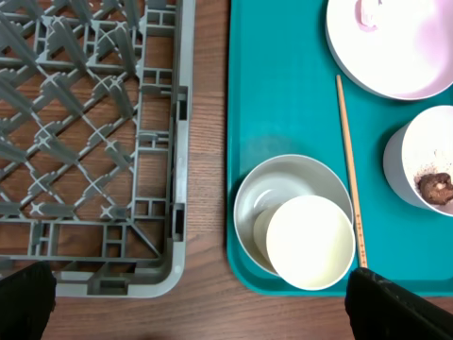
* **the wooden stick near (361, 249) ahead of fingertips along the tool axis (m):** 0.198
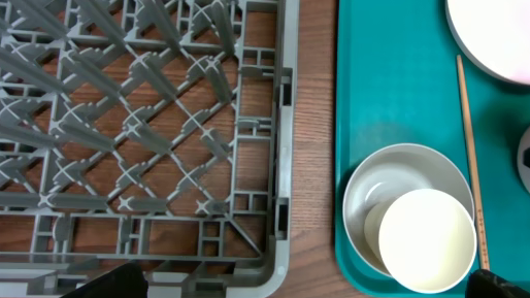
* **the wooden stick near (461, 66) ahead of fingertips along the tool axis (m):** 0.304
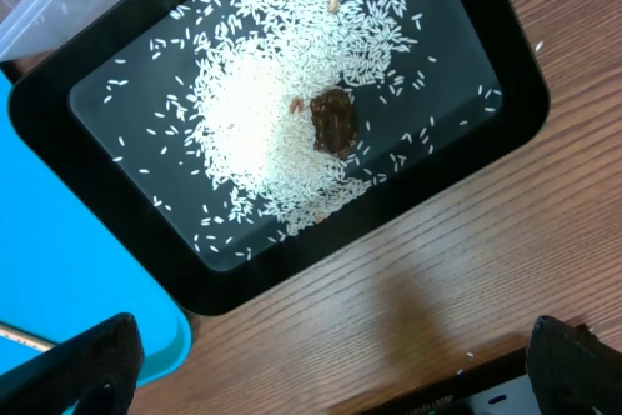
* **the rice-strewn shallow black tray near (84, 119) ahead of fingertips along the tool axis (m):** 0.189
